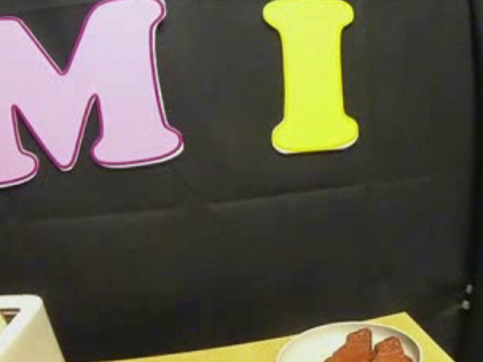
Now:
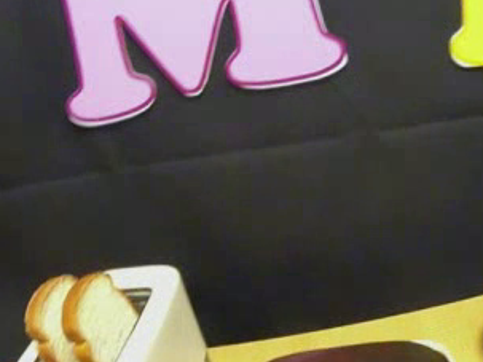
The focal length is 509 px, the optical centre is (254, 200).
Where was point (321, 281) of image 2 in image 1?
[162, 319]
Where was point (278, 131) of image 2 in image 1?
[129, 200]
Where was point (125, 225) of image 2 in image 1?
[11, 266]
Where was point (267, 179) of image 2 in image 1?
[117, 236]
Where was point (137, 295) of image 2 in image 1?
[9, 312]
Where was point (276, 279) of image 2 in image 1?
[125, 316]
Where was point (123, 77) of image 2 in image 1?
[15, 152]
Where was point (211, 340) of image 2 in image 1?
[69, 357]
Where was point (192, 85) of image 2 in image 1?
[65, 162]
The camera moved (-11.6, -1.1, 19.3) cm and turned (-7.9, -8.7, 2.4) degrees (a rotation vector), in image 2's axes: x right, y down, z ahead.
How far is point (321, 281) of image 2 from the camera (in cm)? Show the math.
Same point in image 1: (162, 319)
Lens distortion: too large to triangulate
Estimated depth ≈ 71.7 cm
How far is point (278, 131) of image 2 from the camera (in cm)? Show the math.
Same point in image 1: (129, 200)
Lens distortion: too large to triangulate
Estimated depth ≈ 63.6 cm
